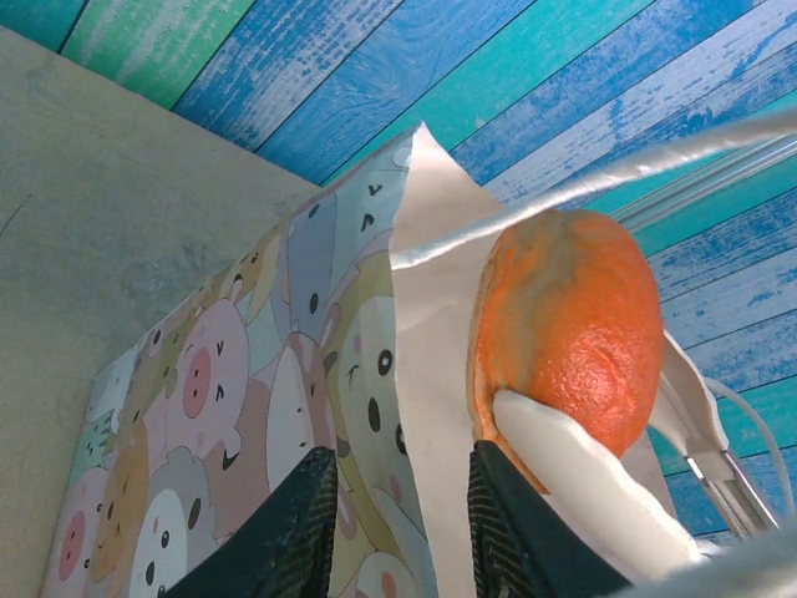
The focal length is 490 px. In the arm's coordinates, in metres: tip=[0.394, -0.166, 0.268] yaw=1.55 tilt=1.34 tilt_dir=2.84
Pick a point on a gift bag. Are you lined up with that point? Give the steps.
Gift bag: at (311, 345)
Spot straight below the gripper: (398, 470)
Offset right in the image ≈ -0.008 m
Offset up in the image ≈ 0.038 m
Image right, in the arm's axes = (cos(yaw), sin(yaw)) = (cos(1.55), sin(1.55)) = (0.021, 1.000)
Image up, in the arm's axes = (-sin(yaw), cos(yaw)) = (-1.000, 0.021)
Move = offset right * image right + offset up * image up = -0.008 * (0.021, 1.000) + 0.038 * (-1.000, 0.021) = (-0.038, -0.007) m
New position = tip + move = (0.394, -0.166) + (-0.038, -0.007) = (0.356, -0.173) m
Distance to move = sqrt((-0.038)^2 + (-0.007)^2) = 0.039 m
Lined up (within 0.02 m)? 0.039 >= 0.02, so no
